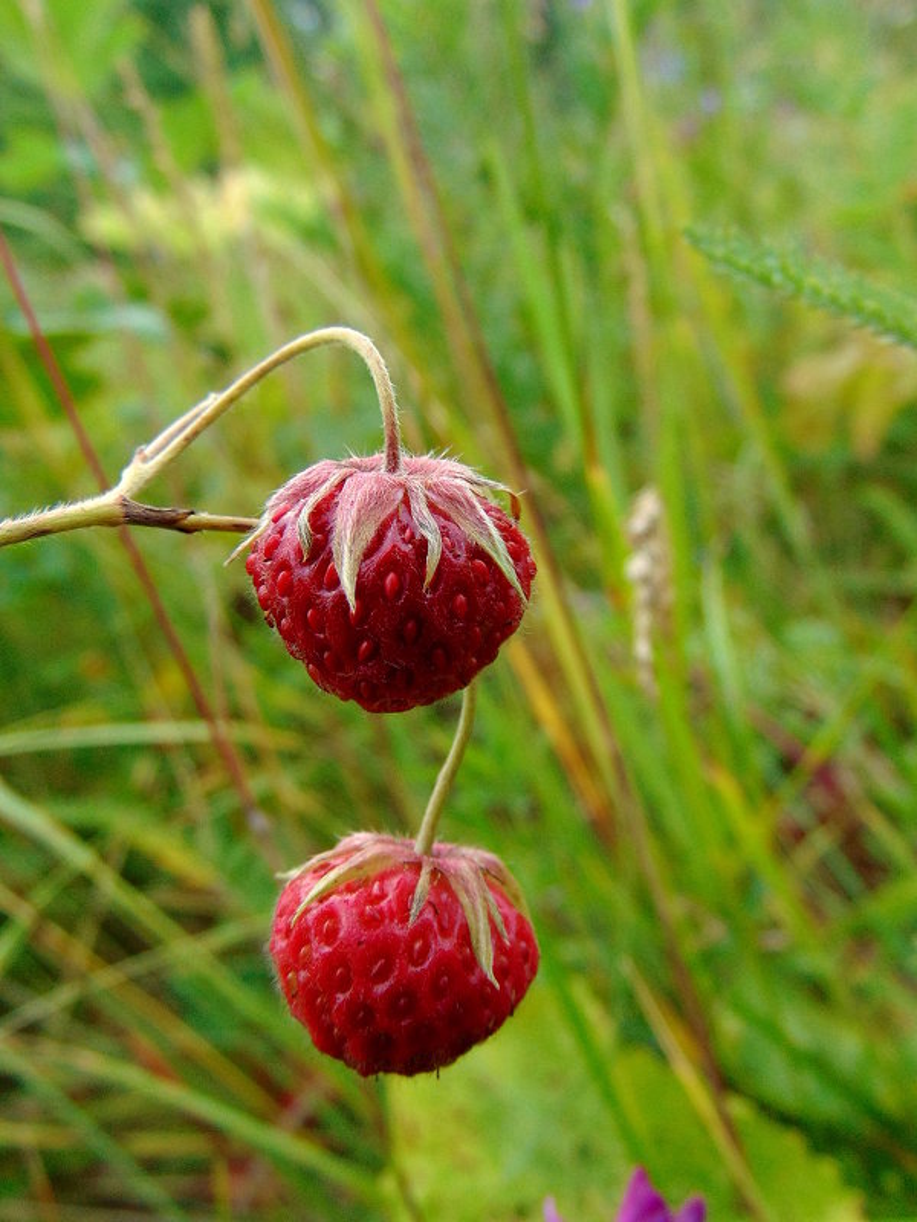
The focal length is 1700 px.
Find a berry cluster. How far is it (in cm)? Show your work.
Location: (396, 649)
Endpoints: (359, 338), (408, 1071)
Span in pixels = sqrt((408 - 359)**2 + (1071 - 338)**2) = 735 px
Physical span ~ 3.6 cm
Depth = focal length * physical span / span in pixels = 1700 * 3.6 / 735 = 8.3 cm
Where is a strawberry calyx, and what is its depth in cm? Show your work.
Location: (382, 501)
Endpoints: (266, 504), (517, 514)
Span in pixels = sqrt((517 - 266)**2 + (514 - 504)**2) = 251 px
Physical span ~ 1.2 cm
Depth = focal length * physical span / span in pixels = 1700 * 1.2 / 251 = 8.1 cm
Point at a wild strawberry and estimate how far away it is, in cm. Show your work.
Location: (390, 578)
Endpoints: (252, 550), (524, 602)
Span in pixels = sqrt((524 - 252)**2 + (602 - 550)**2) = 277 px
Physical span ~ 1.3 cm
Depth = focal length * physical span / span in pixels = 1700 * 1.3 / 277 = 8.0 cm
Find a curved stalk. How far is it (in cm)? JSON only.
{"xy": [447, 775], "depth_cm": 8.7}
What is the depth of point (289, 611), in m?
0.082
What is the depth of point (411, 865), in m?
0.092
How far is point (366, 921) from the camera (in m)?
0.090
